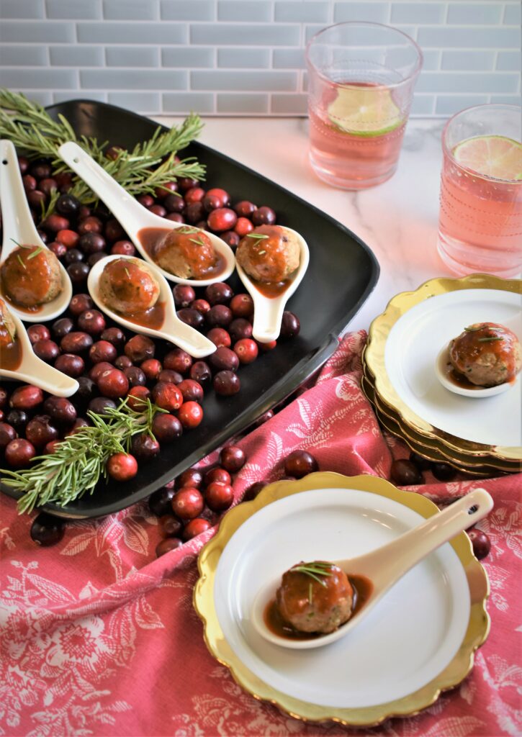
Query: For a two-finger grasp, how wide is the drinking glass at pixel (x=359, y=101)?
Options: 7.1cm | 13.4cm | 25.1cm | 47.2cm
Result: 7.1cm
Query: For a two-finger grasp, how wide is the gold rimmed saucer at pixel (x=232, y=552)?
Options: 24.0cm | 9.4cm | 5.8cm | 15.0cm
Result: 15.0cm
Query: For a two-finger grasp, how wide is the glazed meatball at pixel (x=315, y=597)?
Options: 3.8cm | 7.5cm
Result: 3.8cm
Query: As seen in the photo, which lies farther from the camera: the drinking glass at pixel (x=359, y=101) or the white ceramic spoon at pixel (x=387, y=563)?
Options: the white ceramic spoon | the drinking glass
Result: the drinking glass
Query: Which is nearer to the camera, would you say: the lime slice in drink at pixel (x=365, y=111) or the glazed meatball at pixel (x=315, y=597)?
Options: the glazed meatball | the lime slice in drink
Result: the glazed meatball
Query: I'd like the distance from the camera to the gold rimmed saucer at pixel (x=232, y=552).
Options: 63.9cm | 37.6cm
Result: 63.9cm
